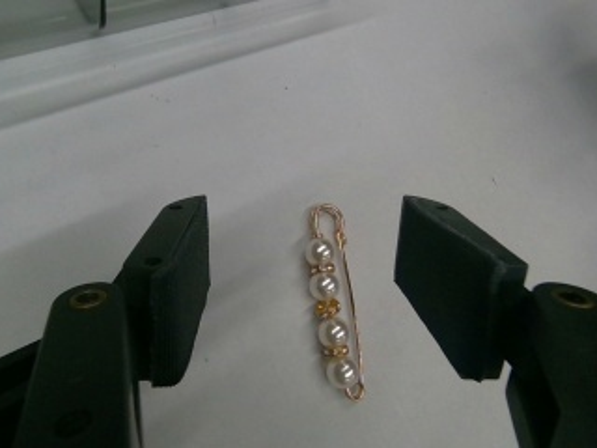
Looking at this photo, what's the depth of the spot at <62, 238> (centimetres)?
about 12.7 centimeters
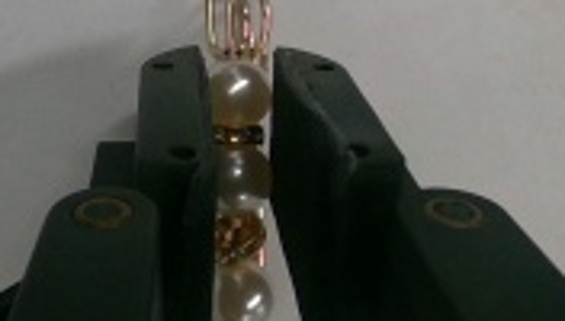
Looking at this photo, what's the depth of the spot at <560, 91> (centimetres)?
about 16.0 centimeters
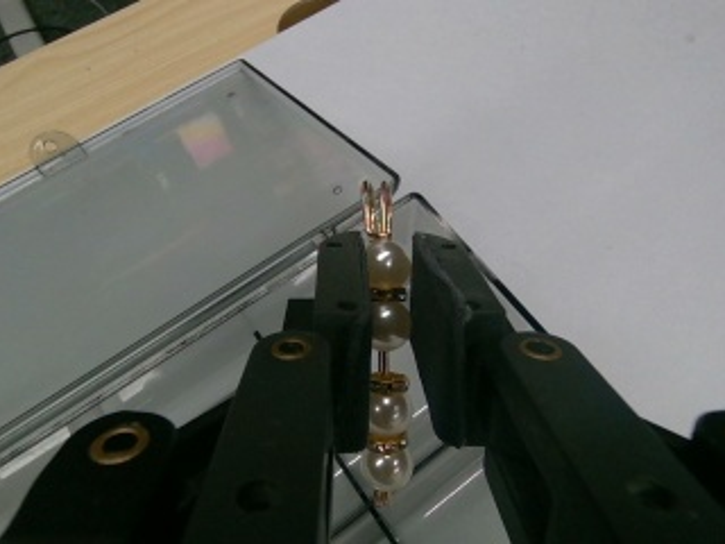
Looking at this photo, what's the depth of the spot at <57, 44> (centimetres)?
about 23.8 centimeters
